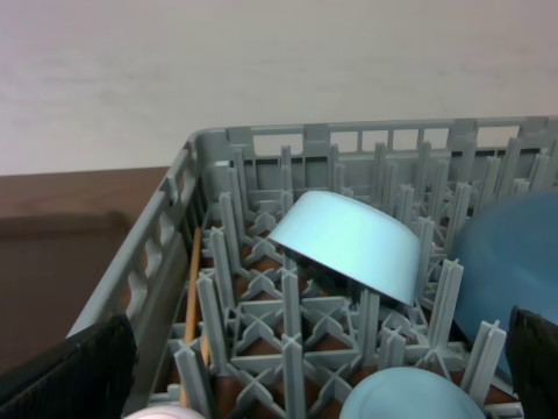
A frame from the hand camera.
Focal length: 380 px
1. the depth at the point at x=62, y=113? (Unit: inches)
About 23.1in
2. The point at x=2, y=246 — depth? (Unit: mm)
About 451mm
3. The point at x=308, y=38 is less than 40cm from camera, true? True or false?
False
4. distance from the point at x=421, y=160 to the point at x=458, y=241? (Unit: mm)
About 220mm
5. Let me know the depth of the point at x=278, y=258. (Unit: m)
About 0.378m
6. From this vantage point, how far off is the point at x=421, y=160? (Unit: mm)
About 470mm
